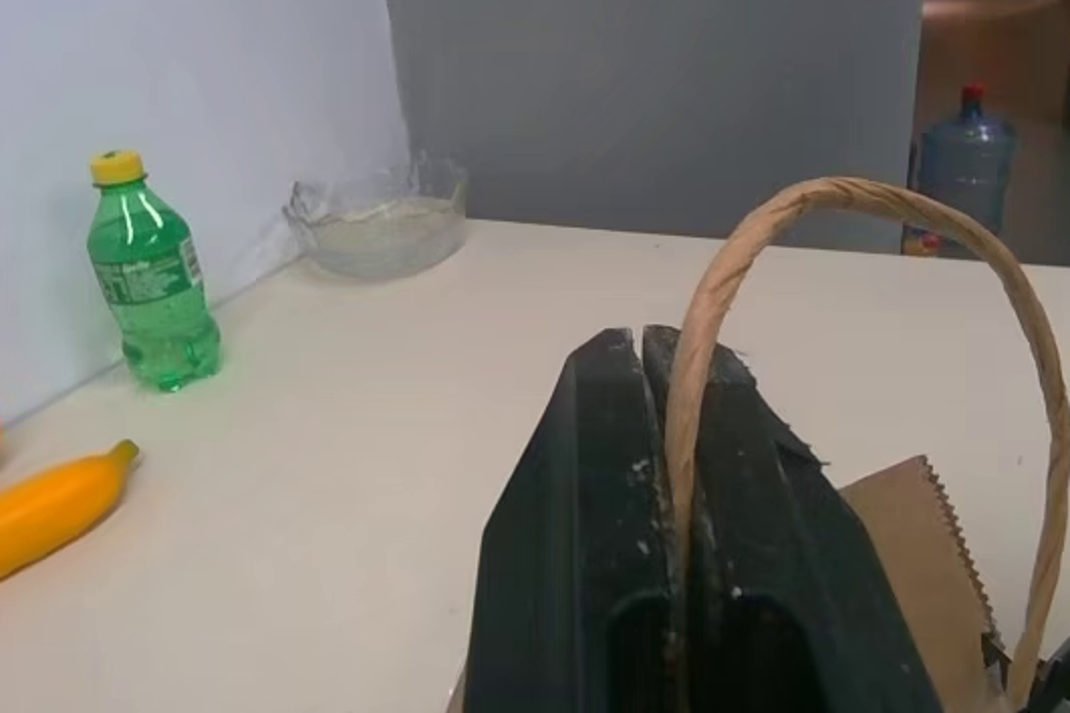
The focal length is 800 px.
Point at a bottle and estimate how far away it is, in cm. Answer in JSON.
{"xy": [142, 246], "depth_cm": 49.8}
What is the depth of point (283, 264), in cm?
72.9
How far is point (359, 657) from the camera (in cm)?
32.8
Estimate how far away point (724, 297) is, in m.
0.08
